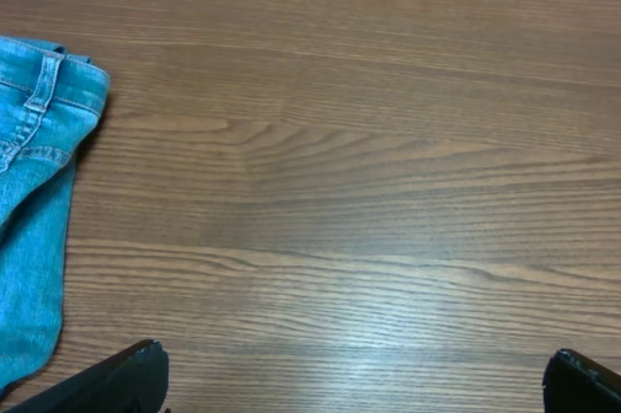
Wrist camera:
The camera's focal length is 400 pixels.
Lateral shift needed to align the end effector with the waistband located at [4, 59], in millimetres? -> 264 millimetres to the left, roughly.
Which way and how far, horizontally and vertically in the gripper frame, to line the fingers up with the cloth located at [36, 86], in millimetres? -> Go 245 millimetres to the left and 33 millimetres up.
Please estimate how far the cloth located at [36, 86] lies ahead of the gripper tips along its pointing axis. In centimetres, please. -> Close to 24.4 centimetres.
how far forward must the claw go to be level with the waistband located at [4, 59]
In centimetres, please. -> 24.6 centimetres ahead.
